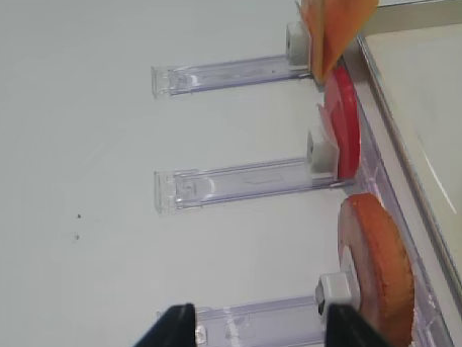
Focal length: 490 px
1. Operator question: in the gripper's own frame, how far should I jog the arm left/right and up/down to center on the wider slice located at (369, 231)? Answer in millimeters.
58mm to the right, 33mm down.
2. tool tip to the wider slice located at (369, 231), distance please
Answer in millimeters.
147mm.
